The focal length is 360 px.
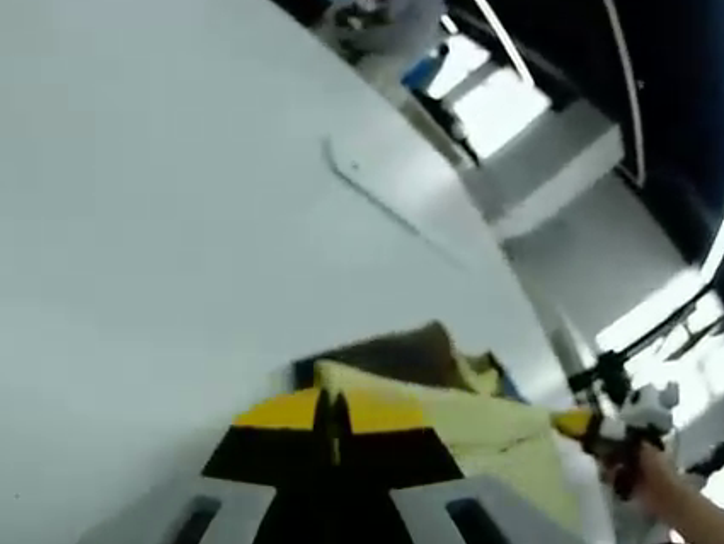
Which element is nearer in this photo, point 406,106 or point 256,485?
point 256,485

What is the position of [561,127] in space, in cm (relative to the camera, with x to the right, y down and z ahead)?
(248.3, -168.2, 367.9)

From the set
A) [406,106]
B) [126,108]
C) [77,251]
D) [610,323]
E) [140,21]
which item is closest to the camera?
[77,251]

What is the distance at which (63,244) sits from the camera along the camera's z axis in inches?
3.25

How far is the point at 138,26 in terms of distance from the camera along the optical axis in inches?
6.74

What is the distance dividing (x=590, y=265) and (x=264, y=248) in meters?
4.708

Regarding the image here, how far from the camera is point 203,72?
20.9 cm

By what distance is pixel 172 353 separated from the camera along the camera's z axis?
9.9 centimetres

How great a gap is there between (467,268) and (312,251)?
1.058 feet

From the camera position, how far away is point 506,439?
223 mm

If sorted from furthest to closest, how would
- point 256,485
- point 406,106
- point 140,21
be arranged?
point 406,106 → point 140,21 → point 256,485

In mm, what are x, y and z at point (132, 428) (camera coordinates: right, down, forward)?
(-59, 44, 76)

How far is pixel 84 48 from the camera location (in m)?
0.120

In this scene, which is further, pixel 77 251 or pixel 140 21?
pixel 140 21

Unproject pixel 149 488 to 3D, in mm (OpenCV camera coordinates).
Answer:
(-53, 58, 70)

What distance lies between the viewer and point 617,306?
3.529 metres

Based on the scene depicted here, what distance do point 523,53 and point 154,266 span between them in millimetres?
5846

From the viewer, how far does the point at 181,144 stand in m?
0.153

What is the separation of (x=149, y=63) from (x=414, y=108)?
7.712 feet

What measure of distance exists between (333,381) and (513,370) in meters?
0.334

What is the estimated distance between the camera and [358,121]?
0.464 m

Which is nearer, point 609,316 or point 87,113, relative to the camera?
point 87,113
